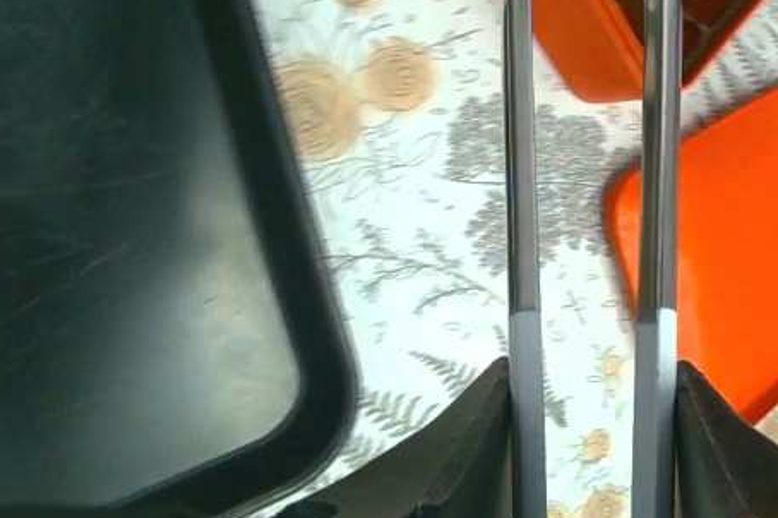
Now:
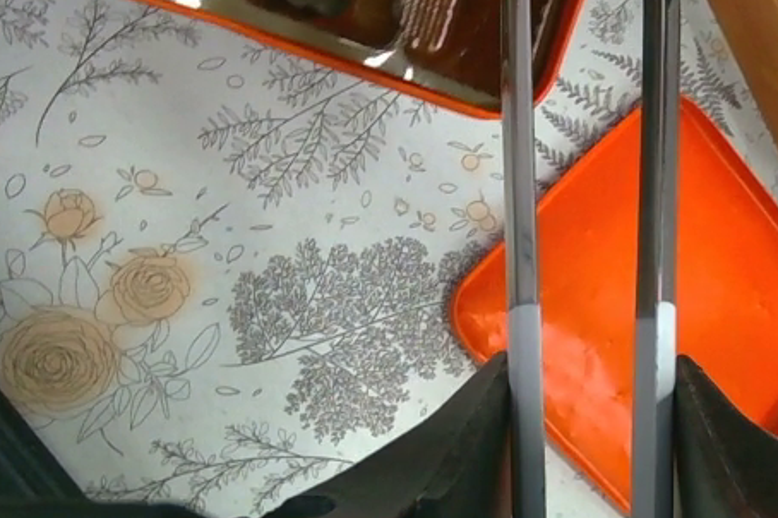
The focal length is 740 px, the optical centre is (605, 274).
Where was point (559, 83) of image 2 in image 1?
[735, 39]
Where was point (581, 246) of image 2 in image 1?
[710, 183]
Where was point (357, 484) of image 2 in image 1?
on the gripper
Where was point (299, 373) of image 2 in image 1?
[484, 203]
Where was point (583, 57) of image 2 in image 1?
[756, 25]
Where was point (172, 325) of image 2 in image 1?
[404, 119]
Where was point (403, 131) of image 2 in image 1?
hidden
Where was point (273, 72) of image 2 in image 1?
out of view
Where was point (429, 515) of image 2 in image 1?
on the gripper
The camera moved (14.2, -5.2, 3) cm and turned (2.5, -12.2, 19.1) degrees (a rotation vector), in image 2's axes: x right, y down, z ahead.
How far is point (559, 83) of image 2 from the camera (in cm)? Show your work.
Match in image 1: (735, 39)
Lens distortion: small
Corrected for the turn = (735, 39) rotated by (-2.5, 12.2, -19.1) degrees = (816, 6)
Shift in x = 816 − 559 = 257 px
Pixels from centre = 816 − 605 = 211 px
Depth = (focal length × move right − pixels from centre × move ahead) ÷ shift = (740 × 14.2 − 211 × 3) ÷ 257 = (10508 − 633) ÷ 257 = 9875 ÷ 257 = 38.4 cm
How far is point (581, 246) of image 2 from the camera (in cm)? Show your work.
Match in image 1: (710, 183)
Lens distortion: small
Corrected for the turn = (710, 183) rotated by (-2.5, 12.2, -19.1) degrees = (841, 154)
Shift in x = 841 − 581 = 260 px
Pixels from centre = 841 − 605 = 236 px
Depth = (focal length × move right − pixels from centre × move ahead) ÷ shift = (740 × 14.2 − 236 × 3) ÷ 260 = (10508 − 708) ÷ 260 = 9800 ÷ 260 = 37.7 cm
